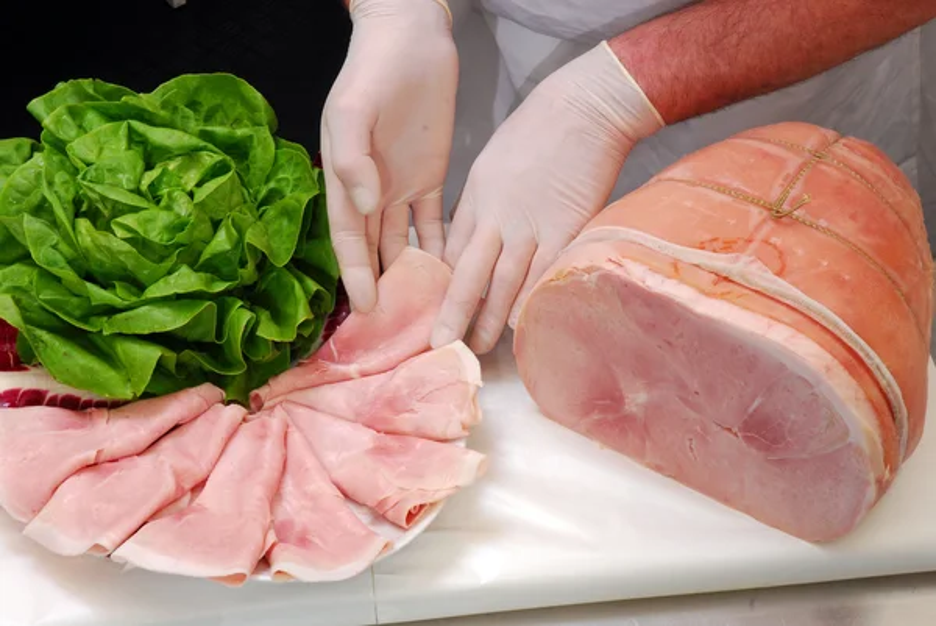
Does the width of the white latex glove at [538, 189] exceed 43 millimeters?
Yep
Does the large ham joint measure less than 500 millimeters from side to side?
Yep
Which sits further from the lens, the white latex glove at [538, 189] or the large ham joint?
The white latex glove
